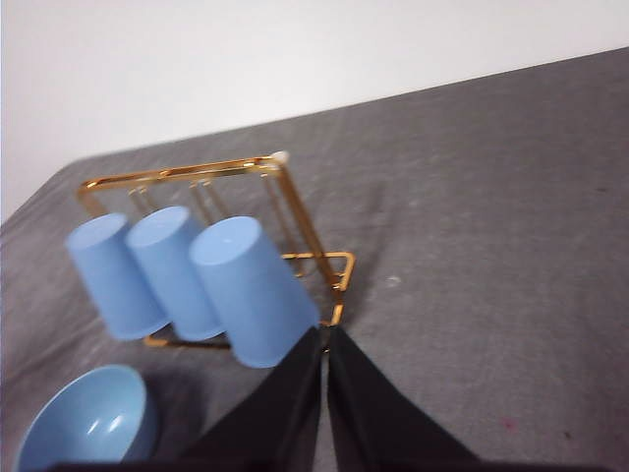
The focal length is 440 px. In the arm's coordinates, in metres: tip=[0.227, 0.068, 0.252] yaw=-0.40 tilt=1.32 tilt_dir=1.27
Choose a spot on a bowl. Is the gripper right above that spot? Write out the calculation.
Bowl: at (84, 420)
Going straight down, the gripper lands: below the image
Error right in the image ≈ -0.310 m
Error up in the image ≈ 0.146 m
Image right, in the arm's axes = (cos(yaw), sin(yaw)) = (cos(-0.40), sin(-0.40)) = (0.921, -0.389)
Image up, in the arm's axes = (-sin(yaw), cos(yaw)) = (0.389, 0.921)
Move = error right · image right + error up · image up = -0.310 · (0.921, -0.389) + 0.146 · (0.389, 0.921) = (-0.229, 0.255) m
New position = tip + move = (0.227, 0.068) + (-0.229, 0.255) = (-0.002, 0.323) m
Length of the move = √((-0.229)² + 0.255²) = 0.343 m
Lined up (within 0.02 m)? 0.343 ≥ 0.02, so no
